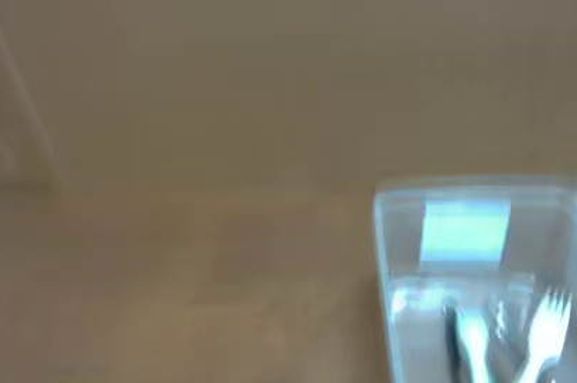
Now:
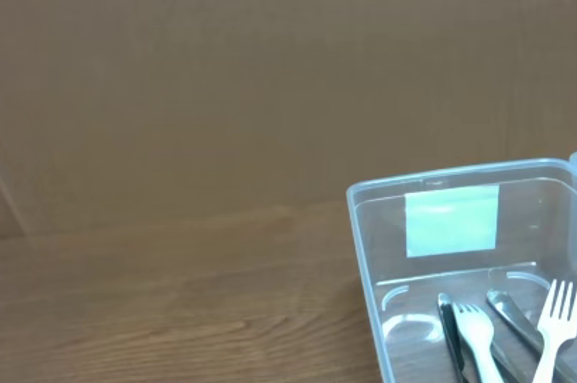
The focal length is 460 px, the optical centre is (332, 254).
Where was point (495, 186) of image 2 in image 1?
[507, 207]
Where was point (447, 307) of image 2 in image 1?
[451, 311]
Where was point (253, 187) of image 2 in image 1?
[280, 170]
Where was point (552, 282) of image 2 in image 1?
[545, 298]
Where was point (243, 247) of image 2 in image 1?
[268, 229]
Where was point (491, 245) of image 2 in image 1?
[497, 258]
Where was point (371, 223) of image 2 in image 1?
[393, 227]
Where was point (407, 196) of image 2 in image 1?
[427, 206]
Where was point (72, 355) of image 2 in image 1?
[115, 318]
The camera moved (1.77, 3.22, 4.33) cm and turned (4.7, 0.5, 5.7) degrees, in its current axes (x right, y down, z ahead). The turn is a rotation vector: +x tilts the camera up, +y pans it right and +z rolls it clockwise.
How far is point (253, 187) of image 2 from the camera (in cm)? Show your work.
Match in image 1: (280, 170)
Lens distortion: small
With the camera's turn undone = (280, 170) rotated by (-4.7, -0.5, -5.7) degrees = (270, 214)
Disparity in y = 214 - 187 = 27 px
Pixels from centre = 214 - 254 = -40 px
Depth = (focal length · move down - pixels from centre · move ahead) / disparity = (460 · 3.22 - (-40) · 4.33) / 27 = (1481.2 - (-173.2)) / 27 = 1654.4 / 27 = 61.3 cm
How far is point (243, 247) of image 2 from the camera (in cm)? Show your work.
Match in image 1: (268, 229)
Lens distortion: small
With the camera's turn undone = (268, 229) rotated by (-4.7, -0.5, -5.7) degrees = (264, 273)
Disparity in y = 273 - 247 = 26 px
Pixels from centre = 273 - 254 = 19 px
Depth = (focal length · move down - pixels from centre · move ahead) / disparity = (460 · 3.22 - 19 · 4.33) / 26 = (1481.2 - 82.27) / 26 = 1398.93 / 26 = 53.8 cm
